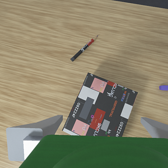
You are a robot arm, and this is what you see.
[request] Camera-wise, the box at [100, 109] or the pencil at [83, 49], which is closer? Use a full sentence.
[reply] Depth-wise, of the box at [100, 109] and the pencil at [83, 49], the nearer is the box.
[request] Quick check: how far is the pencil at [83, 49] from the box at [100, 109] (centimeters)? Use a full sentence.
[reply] distance from the pencil at [83, 49] to the box at [100, 109] is roughly 14.7 cm
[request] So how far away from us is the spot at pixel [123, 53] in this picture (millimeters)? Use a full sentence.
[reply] From the viewpoint of this photo, the spot at pixel [123, 53] is 241 mm away.
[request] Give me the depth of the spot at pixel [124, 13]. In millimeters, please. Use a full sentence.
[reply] The spot at pixel [124, 13] is at a depth of 260 mm.
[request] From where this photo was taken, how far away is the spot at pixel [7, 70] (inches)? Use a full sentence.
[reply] The camera sees the spot at pixel [7, 70] at a depth of 10.8 in.
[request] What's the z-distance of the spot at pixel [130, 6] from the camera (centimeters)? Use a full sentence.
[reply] The spot at pixel [130, 6] appears at a camera distance of 26.2 cm.
